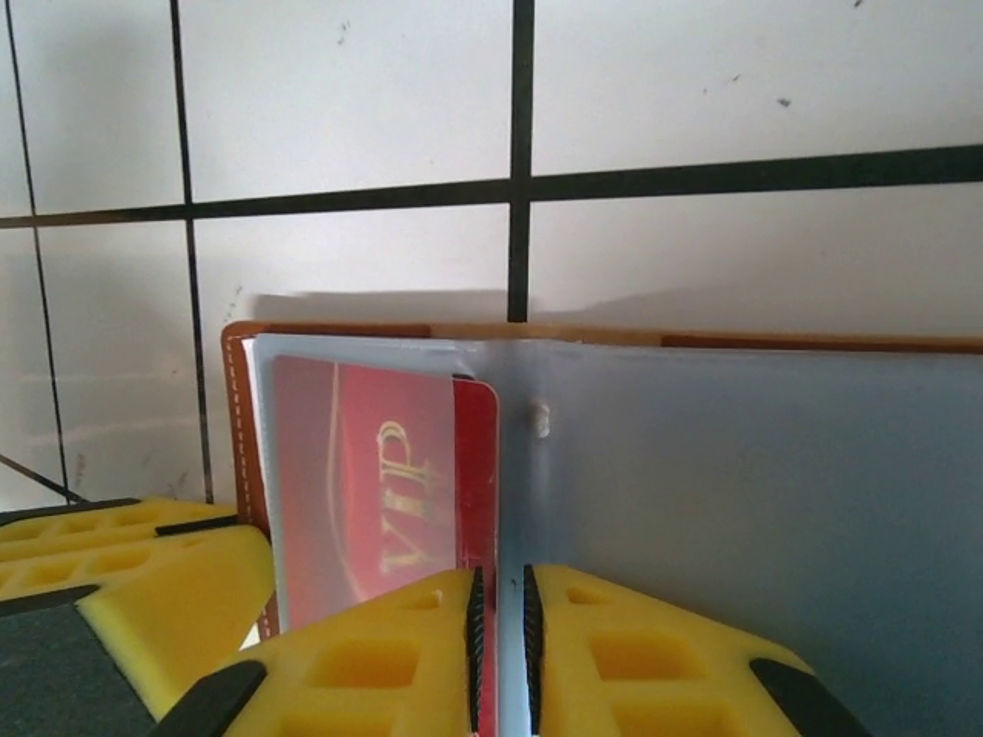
In the gripper's forward direction, the gap from the tips to the red card @ (377, 478) measures 0.8 in.
Compared with the fingertips, the red card @ (377, 478) sits off to the side by 0.9 in to the left.
Relative to the end effector, the sleeve @ (738, 492) falls on the right.
In image space, the end effector points at the sleeve @ (738, 492) after moving up.
From the lens, the sleeve @ (738, 492) is about 3.1 in away.
